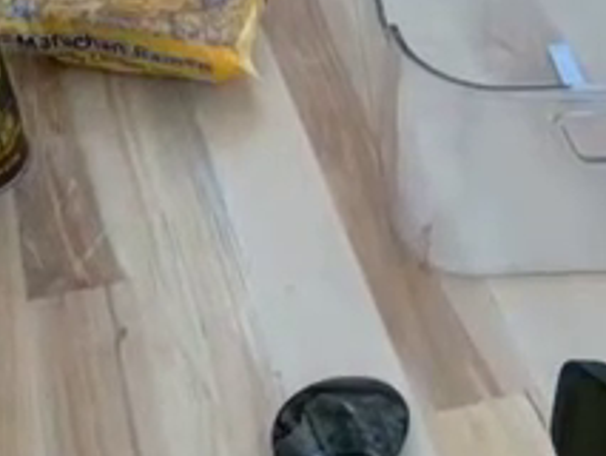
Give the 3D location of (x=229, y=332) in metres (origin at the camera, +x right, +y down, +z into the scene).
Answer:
(-0.029, 0.040, 0.353)

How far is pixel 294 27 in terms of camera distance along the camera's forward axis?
1.536ft

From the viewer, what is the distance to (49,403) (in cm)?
33.1

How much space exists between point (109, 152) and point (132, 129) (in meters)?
0.017

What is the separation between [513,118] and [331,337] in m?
0.107

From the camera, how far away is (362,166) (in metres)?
0.408

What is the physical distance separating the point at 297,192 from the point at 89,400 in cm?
12.7

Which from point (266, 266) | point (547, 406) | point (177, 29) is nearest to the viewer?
point (547, 406)

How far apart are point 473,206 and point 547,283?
5.2cm

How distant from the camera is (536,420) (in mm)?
333

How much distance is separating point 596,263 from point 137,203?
18.3 cm

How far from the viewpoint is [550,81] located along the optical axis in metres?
0.443

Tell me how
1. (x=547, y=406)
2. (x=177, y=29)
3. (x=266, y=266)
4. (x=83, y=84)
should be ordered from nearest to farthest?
(x=547, y=406)
(x=266, y=266)
(x=177, y=29)
(x=83, y=84)

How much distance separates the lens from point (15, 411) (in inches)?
12.92

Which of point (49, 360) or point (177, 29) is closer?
point (49, 360)

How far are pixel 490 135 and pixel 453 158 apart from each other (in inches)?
0.71

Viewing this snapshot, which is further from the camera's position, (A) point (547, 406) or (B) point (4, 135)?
(B) point (4, 135)

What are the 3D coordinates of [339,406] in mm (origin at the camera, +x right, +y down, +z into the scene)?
(12, 62, 325)

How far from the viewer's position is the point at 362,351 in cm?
34.8

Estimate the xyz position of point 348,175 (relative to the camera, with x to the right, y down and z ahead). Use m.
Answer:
(0.018, -0.022, 0.405)

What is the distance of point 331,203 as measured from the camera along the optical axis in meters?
0.394

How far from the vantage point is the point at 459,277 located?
1.218ft
